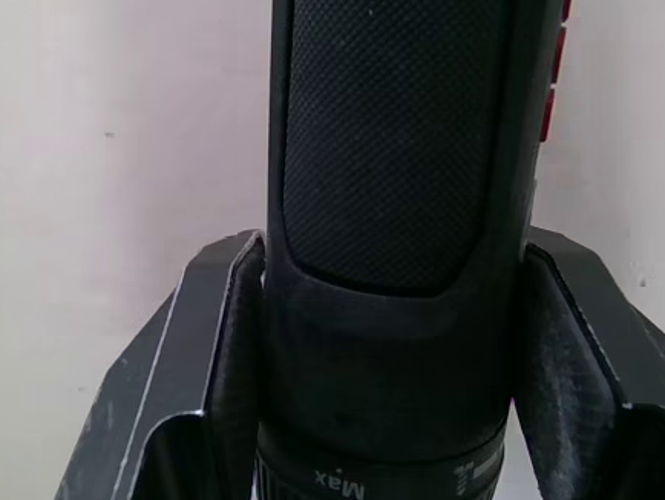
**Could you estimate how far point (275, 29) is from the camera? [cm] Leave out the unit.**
6.9

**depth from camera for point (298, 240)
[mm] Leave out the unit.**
74

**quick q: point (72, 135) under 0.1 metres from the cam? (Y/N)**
N.

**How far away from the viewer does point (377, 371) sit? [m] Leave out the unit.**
0.075

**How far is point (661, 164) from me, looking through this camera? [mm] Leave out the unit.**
100

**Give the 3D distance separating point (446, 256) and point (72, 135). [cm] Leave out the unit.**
10.6

